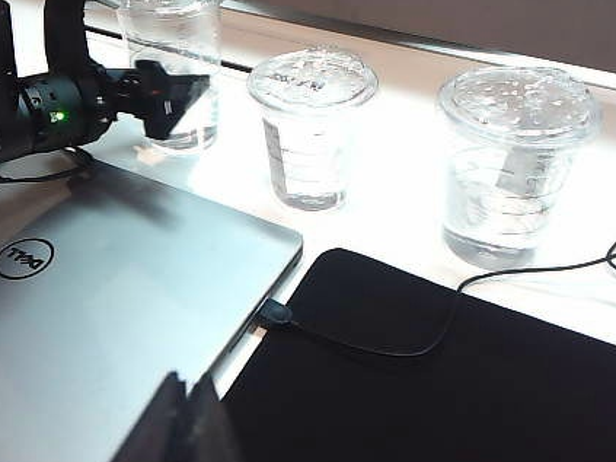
Sweeping the cup seen at <176, 15> farther from the laptop lid seen at <58, 292>: fingers go on which side of the cup seen at <176, 15>, left or right, in the camera view? Answer: Left
Would it be wrong to deny that the laptop lid seen at <58, 292> is to the right of the cup seen at <176, 15>, from the camera's perspective? Answer: No
